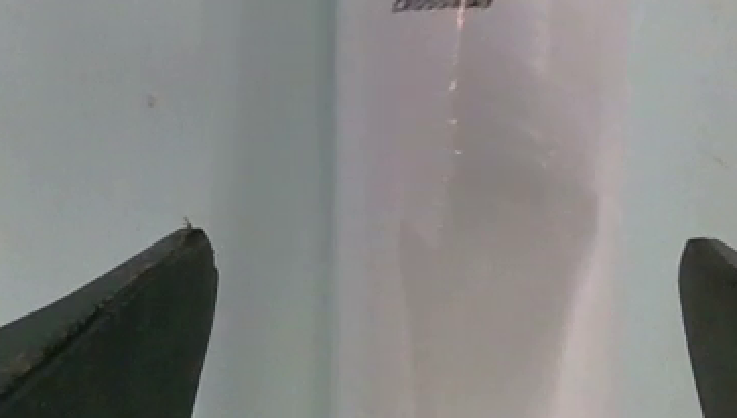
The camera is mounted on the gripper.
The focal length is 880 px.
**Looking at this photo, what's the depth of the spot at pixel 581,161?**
162 mm

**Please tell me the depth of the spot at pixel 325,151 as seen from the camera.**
230 mm

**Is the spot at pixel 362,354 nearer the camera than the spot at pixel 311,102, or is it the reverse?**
the spot at pixel 362,354

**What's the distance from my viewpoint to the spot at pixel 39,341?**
103 mm

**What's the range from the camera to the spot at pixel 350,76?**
184 mm

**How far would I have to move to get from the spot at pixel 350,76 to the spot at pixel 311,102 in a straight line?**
47 mm

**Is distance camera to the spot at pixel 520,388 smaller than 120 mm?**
nope

